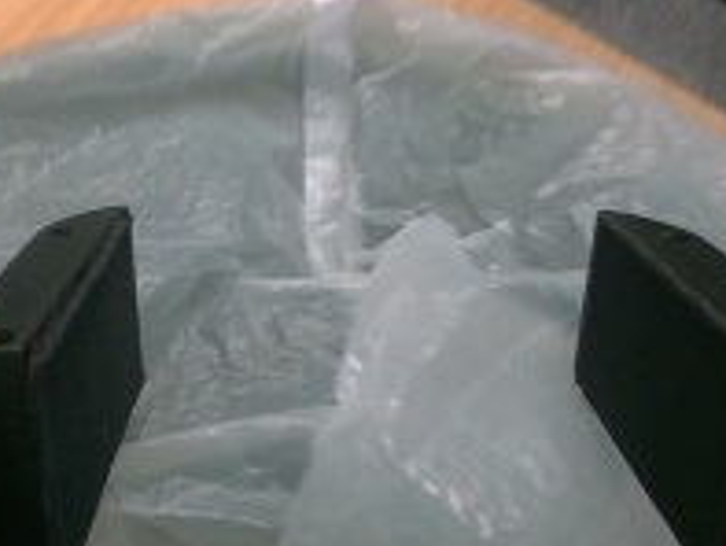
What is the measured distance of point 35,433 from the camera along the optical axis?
73mm

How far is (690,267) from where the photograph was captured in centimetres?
9.3

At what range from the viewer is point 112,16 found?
1.308ft

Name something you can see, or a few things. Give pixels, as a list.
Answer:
- plastic bag (458, 459)

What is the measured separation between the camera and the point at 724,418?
8.1 cm

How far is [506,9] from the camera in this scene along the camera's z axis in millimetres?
462

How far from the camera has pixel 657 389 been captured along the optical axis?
93 mm

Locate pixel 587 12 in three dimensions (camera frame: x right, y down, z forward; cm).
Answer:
(39.5, -45.9, 144.9)

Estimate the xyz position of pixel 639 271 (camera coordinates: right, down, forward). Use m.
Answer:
(0.033, 0.000, 0.097)

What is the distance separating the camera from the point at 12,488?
0.243 ft

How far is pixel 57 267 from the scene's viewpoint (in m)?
0.088
